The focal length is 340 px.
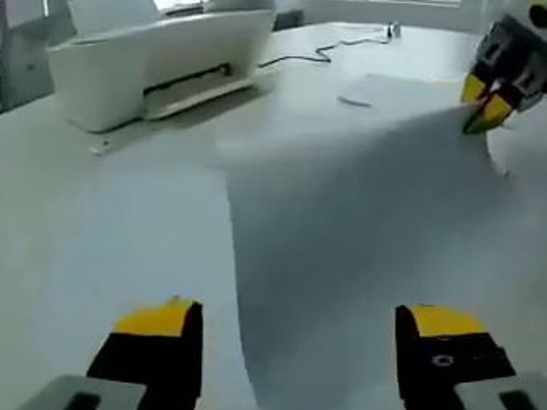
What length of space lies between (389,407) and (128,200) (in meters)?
0.286

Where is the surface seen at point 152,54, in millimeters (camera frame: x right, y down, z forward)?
(-192, -227, 467)

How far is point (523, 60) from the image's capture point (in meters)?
0.236

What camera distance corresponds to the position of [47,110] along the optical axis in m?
0.633

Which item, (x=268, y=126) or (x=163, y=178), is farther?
(x=268, y=126)

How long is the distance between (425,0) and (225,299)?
253.6 cm

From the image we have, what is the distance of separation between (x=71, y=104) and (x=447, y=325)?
0.587 meters

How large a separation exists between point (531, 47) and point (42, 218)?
1.698 feet

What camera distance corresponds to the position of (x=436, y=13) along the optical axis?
6.363ft

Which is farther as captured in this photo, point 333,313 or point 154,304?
point 154,304

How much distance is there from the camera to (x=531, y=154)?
0.333m

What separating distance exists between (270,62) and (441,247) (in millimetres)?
733

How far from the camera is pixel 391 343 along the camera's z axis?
176 mm

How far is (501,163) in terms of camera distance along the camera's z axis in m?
0.324

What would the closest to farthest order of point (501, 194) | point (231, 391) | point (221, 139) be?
point (231, 391)
point (501, 194)
point (221, 139)

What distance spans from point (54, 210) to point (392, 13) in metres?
2.559

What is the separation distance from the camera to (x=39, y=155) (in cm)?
42.9

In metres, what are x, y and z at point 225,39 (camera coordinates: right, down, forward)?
(-0.094, -0.305, 0.577)

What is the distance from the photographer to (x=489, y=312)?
0.583 feet

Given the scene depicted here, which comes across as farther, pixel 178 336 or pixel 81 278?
pixel 81 278

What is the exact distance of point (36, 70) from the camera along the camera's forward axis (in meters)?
1.129

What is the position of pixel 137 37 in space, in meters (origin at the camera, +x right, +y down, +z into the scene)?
(-0.196, -0.226, 0.409)

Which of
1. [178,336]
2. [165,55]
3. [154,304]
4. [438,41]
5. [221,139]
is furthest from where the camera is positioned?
[438,41]
